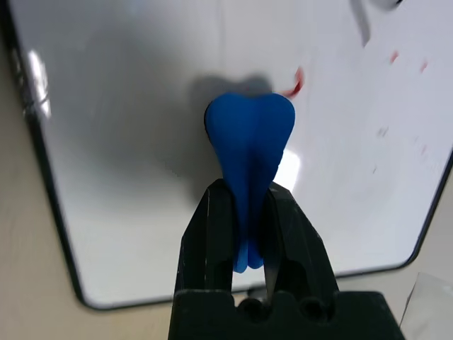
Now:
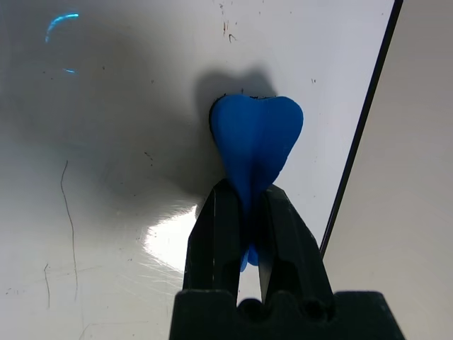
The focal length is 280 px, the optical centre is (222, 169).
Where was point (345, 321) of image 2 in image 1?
on the gripper
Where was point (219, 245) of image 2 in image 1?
on the gripper
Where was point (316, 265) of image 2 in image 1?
on the gripper
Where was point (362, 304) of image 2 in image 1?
on the gripper
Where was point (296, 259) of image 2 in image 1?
on the gripper
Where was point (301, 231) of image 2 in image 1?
on the gripper
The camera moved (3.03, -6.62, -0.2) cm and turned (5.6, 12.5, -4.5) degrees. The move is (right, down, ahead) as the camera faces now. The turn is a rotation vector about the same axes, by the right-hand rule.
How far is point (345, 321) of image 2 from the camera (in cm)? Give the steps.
In image 1: it moves with the camera, so can't triangulate
Depth: about 5.9 cm
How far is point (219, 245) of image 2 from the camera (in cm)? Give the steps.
In image 1: it moves with the camera, so can't triangulate
Depth: about 8.3 cm
